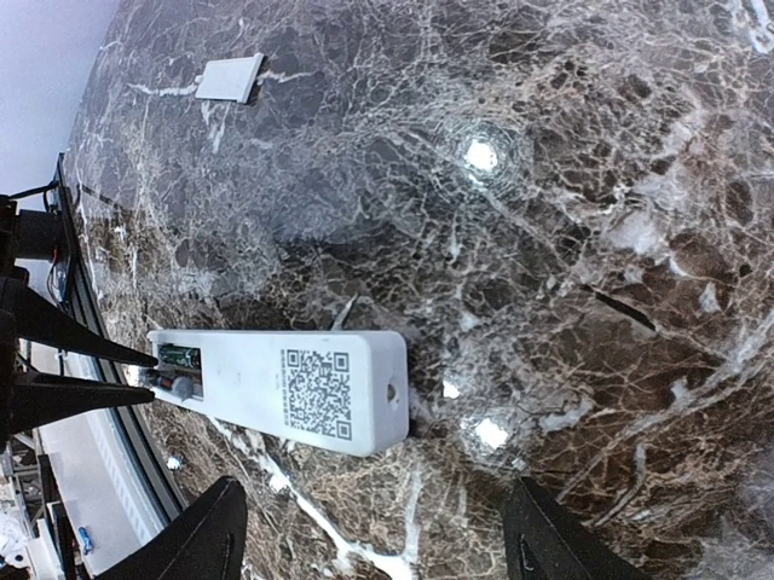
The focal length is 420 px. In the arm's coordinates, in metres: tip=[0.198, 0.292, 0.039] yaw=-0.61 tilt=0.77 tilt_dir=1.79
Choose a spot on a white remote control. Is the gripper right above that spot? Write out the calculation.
White remote control: pixel (323, 389)
Spot straight below the gripper: (436, 464)
Offset right in the image ≈ -0.026 m
Offset up in the image ≈ 0.025 m
Image right, in the arm's axes = (cos(yaw), sin(yaw)) = (cos(-0.61), sin(-0.61)) = (0.820, -0.573)
Image up, in the arm's axes = (-sin(yaw), cos(yaw)) = (0.573, 0.820)
Move = offset right * image right + offset up * image up = -0.026 * (0.820, -0.573) + 0.025 * (0.573, 0.820) = (-0.007, 0.035) m
New position = tip + move = (0.198, 0.292) + (-0.007, 0.035) = (0.191, 0.327) m
Distance to move = sqrt((-0.007)^2 + 0.035^2) = 0.036 m
Lined up (within 0.02 m)? 0.036 >= 0.02, so no
